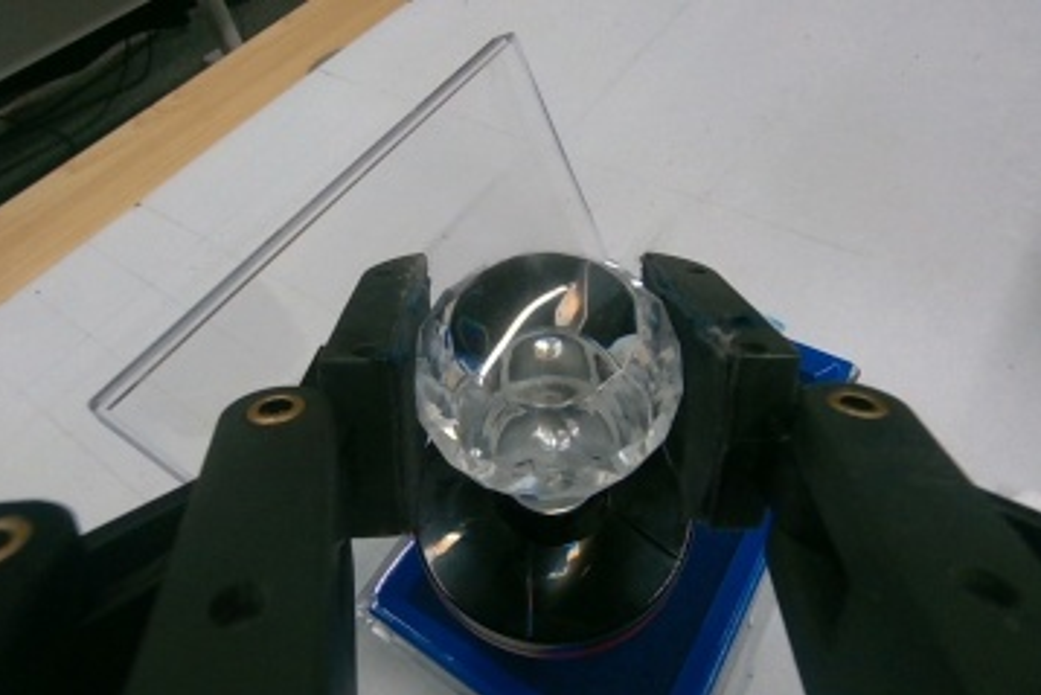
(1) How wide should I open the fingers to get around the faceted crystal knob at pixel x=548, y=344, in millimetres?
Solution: around 38 millimetres
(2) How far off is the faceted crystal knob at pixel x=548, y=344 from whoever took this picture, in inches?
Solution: around 3.6 inches
